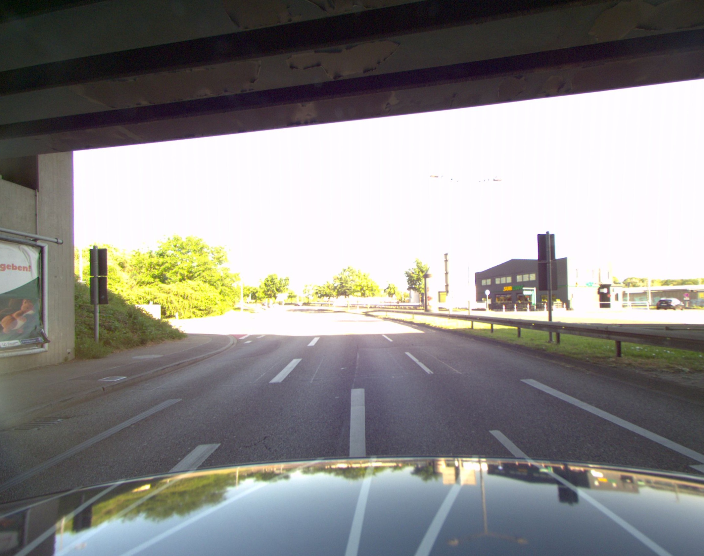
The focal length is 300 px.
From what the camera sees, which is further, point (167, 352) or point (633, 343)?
point (167, 352)

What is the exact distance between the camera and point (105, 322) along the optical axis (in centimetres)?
1186

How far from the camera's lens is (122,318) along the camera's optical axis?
13988mm

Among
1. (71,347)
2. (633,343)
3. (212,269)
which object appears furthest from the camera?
(212,269)

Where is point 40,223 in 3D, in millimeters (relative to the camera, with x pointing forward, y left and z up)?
(8479, 7825, 1320)

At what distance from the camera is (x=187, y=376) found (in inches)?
318

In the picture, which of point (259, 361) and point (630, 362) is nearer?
point (630, 362)

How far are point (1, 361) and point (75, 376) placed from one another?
1.33 m

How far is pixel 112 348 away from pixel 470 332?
13918 millimetres

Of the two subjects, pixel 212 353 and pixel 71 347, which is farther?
pixel 212 353

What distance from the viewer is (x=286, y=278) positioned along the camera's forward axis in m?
58.3

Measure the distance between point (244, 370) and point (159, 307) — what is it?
40.9 metres

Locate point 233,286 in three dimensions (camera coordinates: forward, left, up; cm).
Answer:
(5767, 2148, -181)

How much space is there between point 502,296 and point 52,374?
57.0 meters

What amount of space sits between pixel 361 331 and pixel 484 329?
7.29 metres

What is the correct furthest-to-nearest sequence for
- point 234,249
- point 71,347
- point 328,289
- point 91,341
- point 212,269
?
1. point 328,289
2. point 234,249
3. point 212,269
4. point 91,341
5. point 71,347

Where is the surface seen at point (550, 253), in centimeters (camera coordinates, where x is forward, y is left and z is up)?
(904, -626, 76)

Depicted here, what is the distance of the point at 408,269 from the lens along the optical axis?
180 feet

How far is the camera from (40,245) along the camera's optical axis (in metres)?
7.77

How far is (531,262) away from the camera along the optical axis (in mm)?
44528

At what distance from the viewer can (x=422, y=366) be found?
760 cm

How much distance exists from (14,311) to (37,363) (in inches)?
56.4

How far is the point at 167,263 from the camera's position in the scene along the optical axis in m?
54.2
